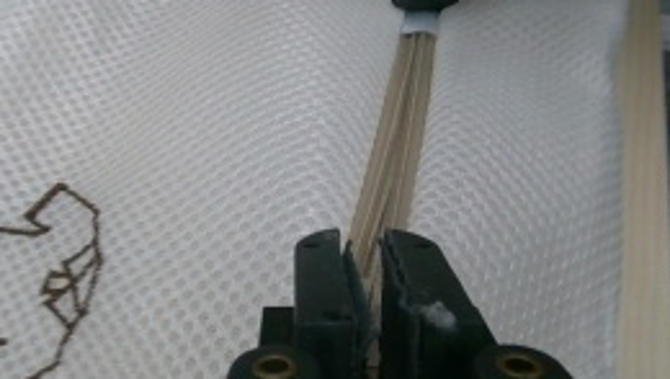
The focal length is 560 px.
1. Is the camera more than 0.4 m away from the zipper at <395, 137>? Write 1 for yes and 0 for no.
0
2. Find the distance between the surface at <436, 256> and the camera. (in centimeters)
Approx. 9.6 cm.
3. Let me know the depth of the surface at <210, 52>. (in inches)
Approx. 7.6 in.
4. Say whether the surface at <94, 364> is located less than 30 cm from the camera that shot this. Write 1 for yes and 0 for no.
1
